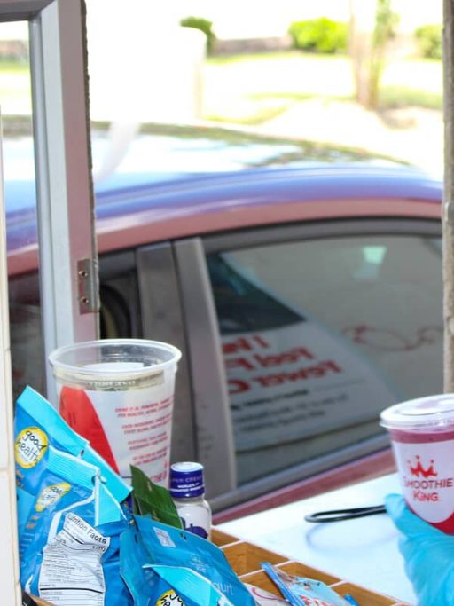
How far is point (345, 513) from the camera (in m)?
2.557
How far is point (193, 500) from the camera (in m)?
2.290
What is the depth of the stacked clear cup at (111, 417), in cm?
230.3
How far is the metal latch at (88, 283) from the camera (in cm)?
240.3
